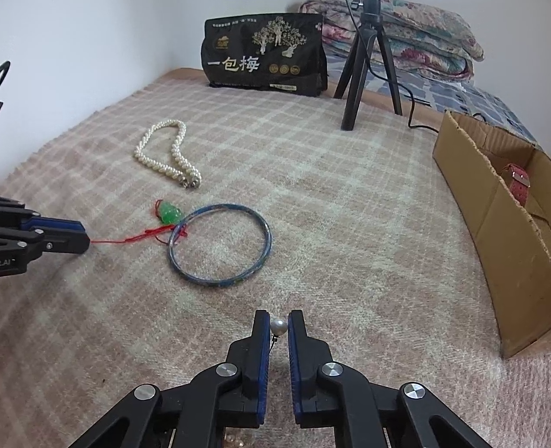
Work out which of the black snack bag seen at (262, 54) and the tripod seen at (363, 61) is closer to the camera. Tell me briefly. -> Closer: the tripod
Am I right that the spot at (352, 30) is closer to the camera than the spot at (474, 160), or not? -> Nope.
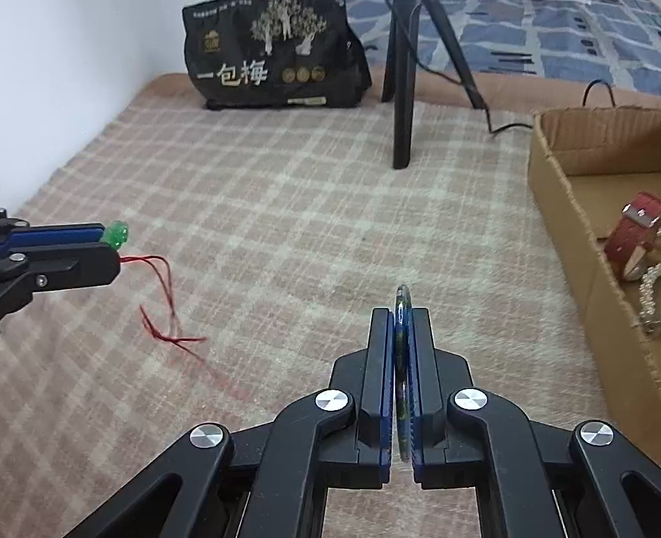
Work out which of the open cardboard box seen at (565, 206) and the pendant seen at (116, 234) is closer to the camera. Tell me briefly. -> Closer: the pendant
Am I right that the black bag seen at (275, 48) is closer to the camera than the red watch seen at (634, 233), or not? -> Nope.
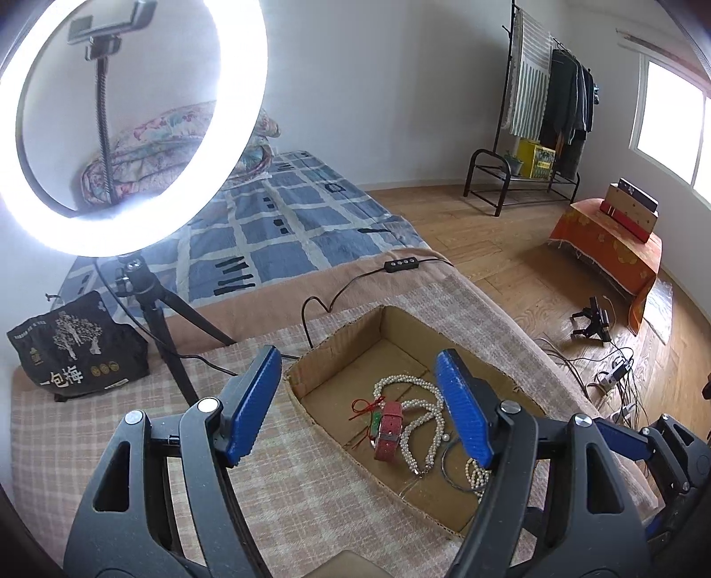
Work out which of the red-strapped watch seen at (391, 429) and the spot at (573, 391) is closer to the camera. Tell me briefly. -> Closer: the red-strapped watch seen at (391, 429)
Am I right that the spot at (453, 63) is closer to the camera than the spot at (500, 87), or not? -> Yep.
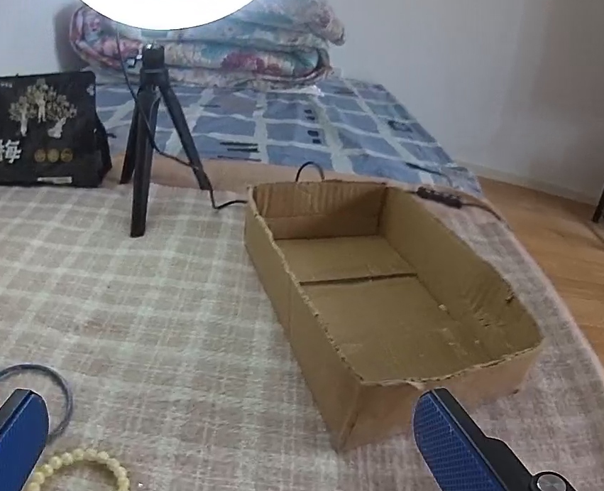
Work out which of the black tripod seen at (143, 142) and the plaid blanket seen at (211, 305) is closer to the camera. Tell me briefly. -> Closer: the plaid blanket
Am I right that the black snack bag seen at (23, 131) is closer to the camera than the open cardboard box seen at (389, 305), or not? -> Nope.
